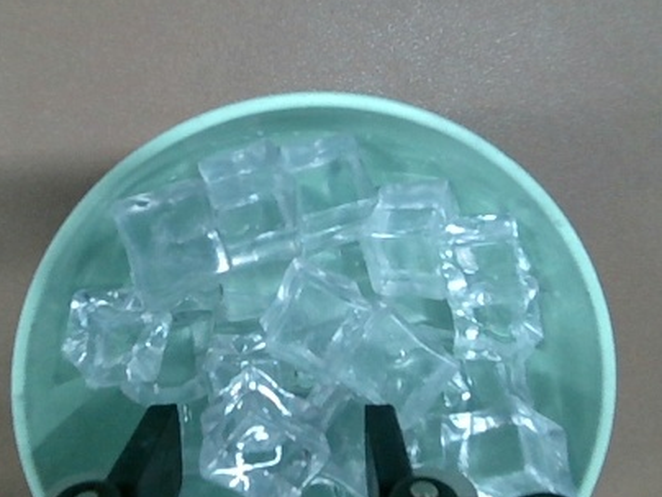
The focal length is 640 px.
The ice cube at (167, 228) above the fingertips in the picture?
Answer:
Yes.
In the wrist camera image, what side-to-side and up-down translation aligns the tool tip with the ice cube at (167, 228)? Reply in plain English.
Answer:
That's 23 mm left and 56 mm up.
